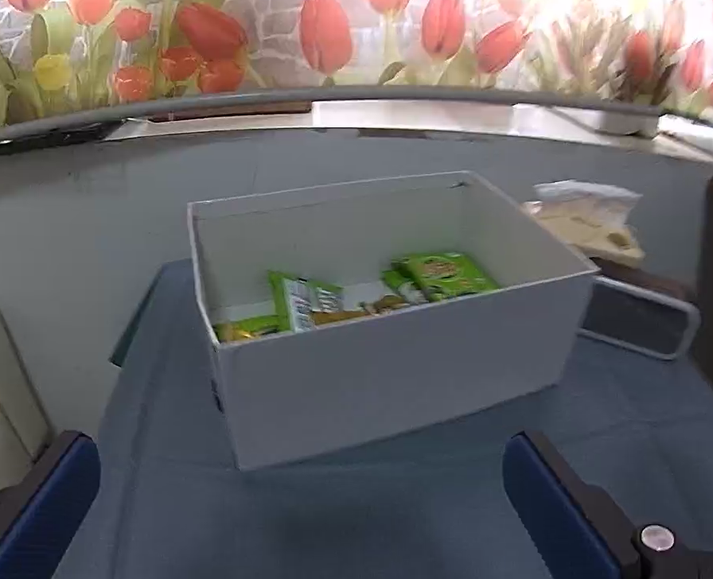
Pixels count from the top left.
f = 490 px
The spot at pixel [278, 363] and the blue tablecloth @ [314, 577] are 0.136 m apart.
Straight-line distance, the spot at pixel [407, 134] to the spot at pixel [539, 302]: 0.345 m.
The depth at the blue tablecloth @ [314, 577] is 0.263 m.
Of the spot at pixel [539, 302] and the spot at pixel [420, 132], the one farther from the camera is the spot at pixel [420, 132].
